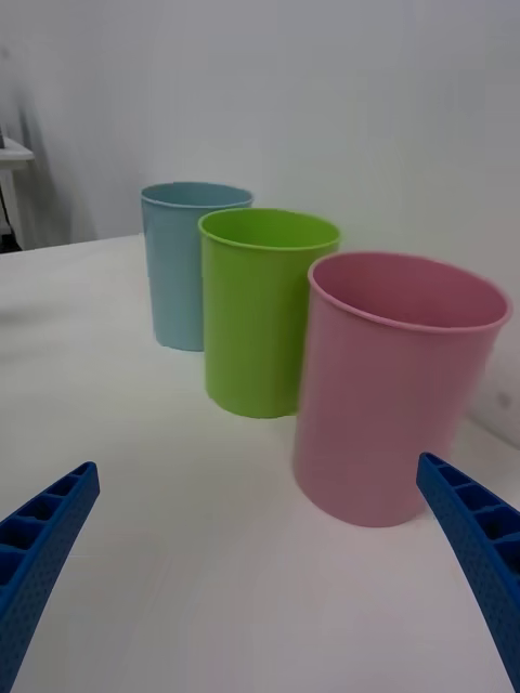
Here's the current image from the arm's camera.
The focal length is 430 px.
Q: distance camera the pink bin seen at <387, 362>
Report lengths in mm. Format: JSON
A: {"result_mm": 308}
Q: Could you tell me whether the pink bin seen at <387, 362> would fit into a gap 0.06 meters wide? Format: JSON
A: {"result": false}
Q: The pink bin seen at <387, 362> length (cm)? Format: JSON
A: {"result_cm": 26.0}
